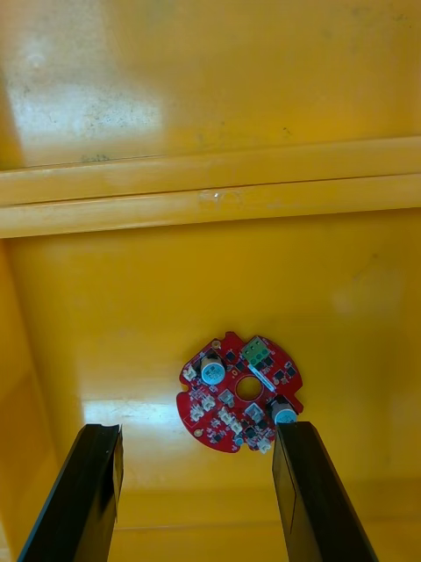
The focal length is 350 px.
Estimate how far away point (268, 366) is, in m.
0.25
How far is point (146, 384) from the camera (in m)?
0.26
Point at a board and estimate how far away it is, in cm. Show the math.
Location: (241, 391)
Edges: (196, 438), (284, 350)
Apparent span = √((284 − 196)² + (438 − 350)²) = 124 px
Real span ≈ 9.1 cm
Distance from the camera = focal length × real span ÷ apparent span = 350 × 9.1 ÷ 124 = 25.7 cm
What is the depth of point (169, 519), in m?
0.29
